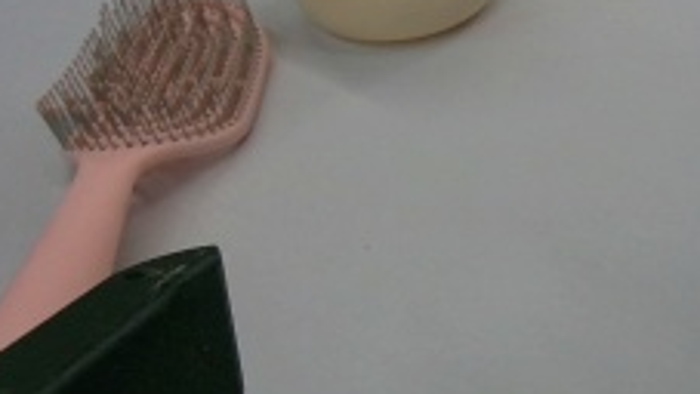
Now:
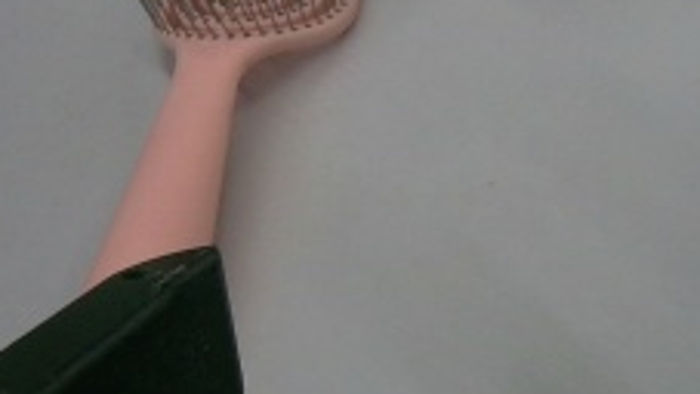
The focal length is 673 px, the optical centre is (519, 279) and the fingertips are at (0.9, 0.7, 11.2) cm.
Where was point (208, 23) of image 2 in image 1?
[111, 139]
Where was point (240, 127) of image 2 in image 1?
[135, 224]
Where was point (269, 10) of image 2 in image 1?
[167, 126]
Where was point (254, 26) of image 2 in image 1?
[152, 138]
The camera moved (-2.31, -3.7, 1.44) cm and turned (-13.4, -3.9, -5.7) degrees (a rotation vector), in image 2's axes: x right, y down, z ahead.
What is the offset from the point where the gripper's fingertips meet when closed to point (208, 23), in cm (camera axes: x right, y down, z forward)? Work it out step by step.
In image 1: (111, 139)
Lens distortion: small
Without the rotation = (111, 139) rotated by (13.4, 3.9, 5.7) degrees = (164, -69)
Shift in y = -69 - 23 = -92 px
Pixels from centre = -69 - 279 = -348 px
Depth = (focal length · move down - pixels from centre · move ahead) / shift = (673 · (-3.7) - (-348) · 1.44) / (-92) = (-2490.1 - (-501.12)) / (-92) = -1988.98 / (-92) = 21.6 cm
Right of the camera = (x - centre x) · depth / focal length = (208 - 519) · 21.6 / 673 = -10.0 cm
Down from the camera = (y - centre y) · depth / focal length = (23 - 279) · 21.6 / 673 = -8.2 cm
From the fingertips = (right, down, depth) - fingertips = (-10.0, -8.2, 21.6) - (0.9, 0.7, 11.2) = (-10.9, -8.9, 10.4) cm
Between the fingers? no
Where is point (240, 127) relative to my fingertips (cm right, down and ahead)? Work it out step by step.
In image 1: (135, 224)
Lens distortion: small
Without the rotation = (135, 224) rotated by (13.4, 3.9, 5.7) degrees = (190, 27)
Shift in y = 27 - 127 = -100 px
Pixels from centre = 27 - 279 = -252 px
Depth = (focal length · move down - pixels from centre · move ahead) / shift = (673 · (-3.7) - (-252) · 1.44) / (-100) = (-2490.1 - (-362.88)) / (-100) = -2127.22 / (-100) = 21.3 cm
Right of the camera = (x - centre x) · depth / focal length = (240 - 519) · 21.3 / 673 = -8.8 cm
Down from the camera = (y - centre y) · depth / focal length = (127 - 279) · 21.3 / 673 = -4.8 cm
From the fingertips = (right, down, depth) - fingertips = (-8.8, -4.8, 21.3) - (0.9, 0.7, 11.2) = (-9.7, -5.5, 10.1) cm
Between the fingers? no
